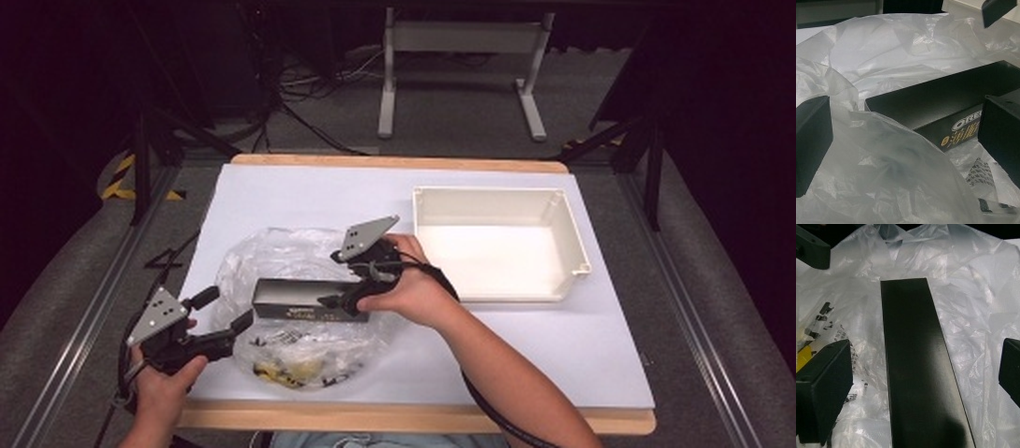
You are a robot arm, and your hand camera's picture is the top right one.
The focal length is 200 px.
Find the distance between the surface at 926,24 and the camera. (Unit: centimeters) 23.8 cm
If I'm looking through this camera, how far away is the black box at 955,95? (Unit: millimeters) 186 mm
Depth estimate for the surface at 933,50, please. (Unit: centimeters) 29.6 cm
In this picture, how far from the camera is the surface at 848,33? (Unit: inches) 7.6 in
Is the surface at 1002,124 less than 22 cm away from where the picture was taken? yes
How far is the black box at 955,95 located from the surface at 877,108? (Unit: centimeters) 7.3 cm
